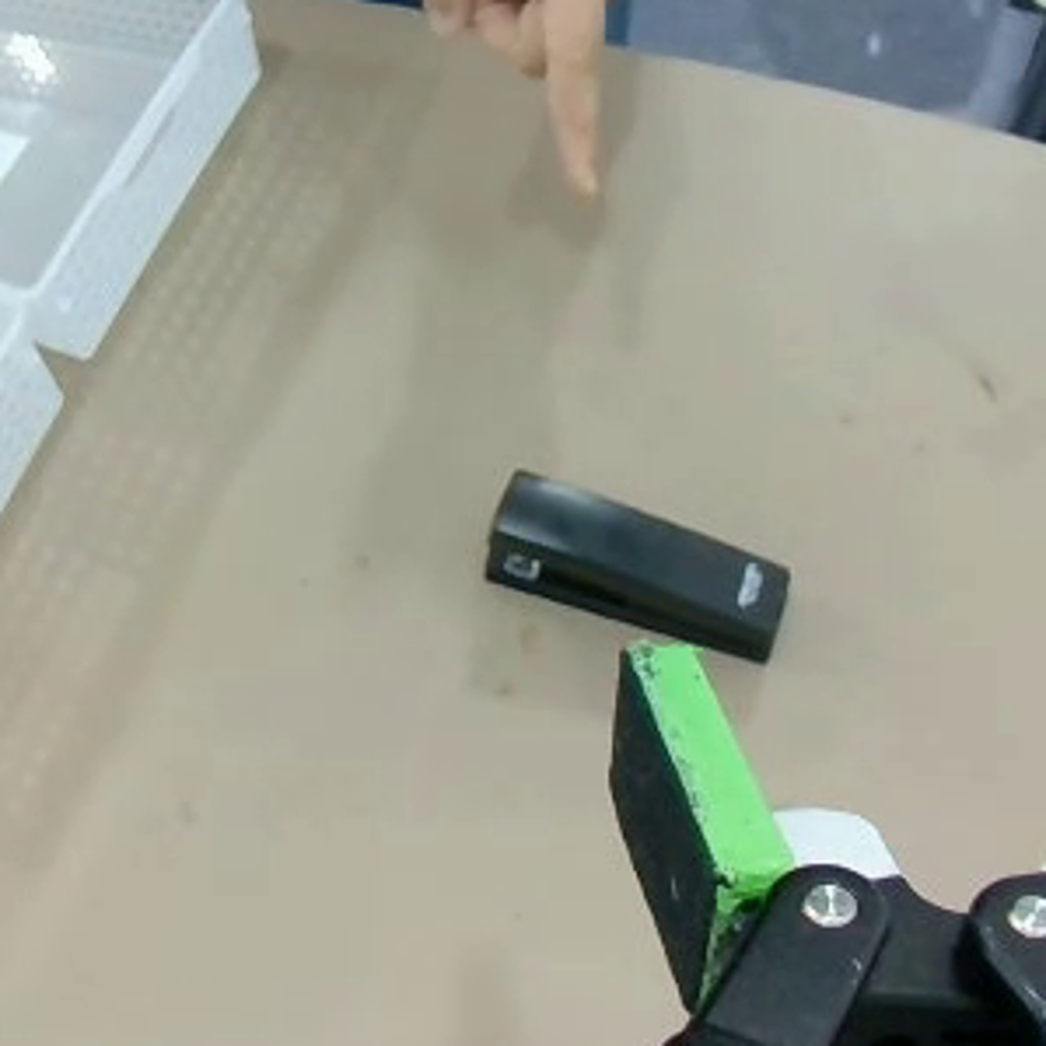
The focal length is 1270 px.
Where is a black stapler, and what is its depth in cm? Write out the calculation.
Position in the image: (571, 543)
Endpoints: (494, 522), (780, 613)
Size in pixels = sqrt((780 - 494)^2 + (613 - 522)^2) = 300 px
Physical size: about 11.1 cm
Depth = focal length * physical size / size in pixels = 1270 * 11.1 / 300 = 47.0 cm
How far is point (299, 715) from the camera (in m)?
0.496
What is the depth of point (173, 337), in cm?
59.9
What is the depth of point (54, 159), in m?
0.668
